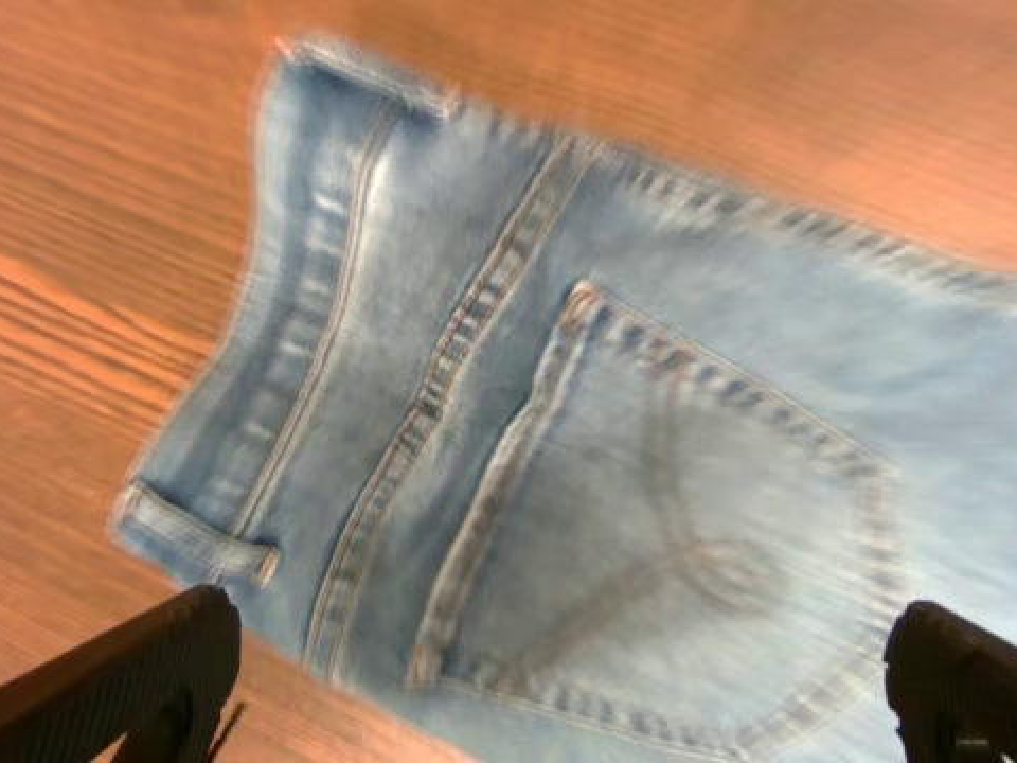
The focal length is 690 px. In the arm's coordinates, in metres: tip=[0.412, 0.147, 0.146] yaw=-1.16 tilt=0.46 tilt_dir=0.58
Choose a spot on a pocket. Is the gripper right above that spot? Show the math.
Pocket: at (666, 600)
Going straight down, the gripper lands at: (599, 480)
Offset right in the image ≈ 0.024 m
Offset up in the image ≈ -0.042 m
Image right, in the arm's axes = (cos(yaw), sin(yaw)) = (cos(-1.16), sin(-1.16)) = (0.399, -0.917)
Image up, in the arm's axes = (-sin(yaw), cos(yaw)) = (0.917, 0.399)
Move = offset right * image right + offset up * image up = 0.024 * (0.399, -0.917) + (-0.042) * (0.917, 0.399) = (-0.029, -0.039) m
New position = tip + move = (0.412, 0.147) + (-0.029, -0.039) = (0.383, 0.108) m
Length of the move = sqrt((-0.029)^2 + (-0.039)^2) = 0.049 m
Lined up (within 0.02 m)? 0.049 >= 0.02, so no
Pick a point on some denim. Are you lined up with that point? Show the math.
Denim: at (611, 422)
Going straight down, the gripper lands at: (599, 480)
Offset right in the image ≈ 0.004 m
Offset up in the image ≈ 0.020 m
Image right, in the arm's axes = (cos(yaw), sin(yaw)) = (cos(-1.16), sin(-1.16)) = (0.399, -0.917)
Image up, in the arm's axes = (-sin(yaw), cos(yaw)) = (0.917, 0.399)
Move = offset right * image right + offset up * image up = 0.004 * (0.399, -0.917) + 0.020 * (0.917, 0.399) = (0.020, 0.004) m
New position = tip + move = (0.412, 0.147) + (0.020, 0.004) = (0.432, 0.151) m
Length of the move = sqrt(0.020^2 + 0.004^2) = 0.02040 m
Lined up (within 0.02 m)? 0.02040 >= 0.02, so no
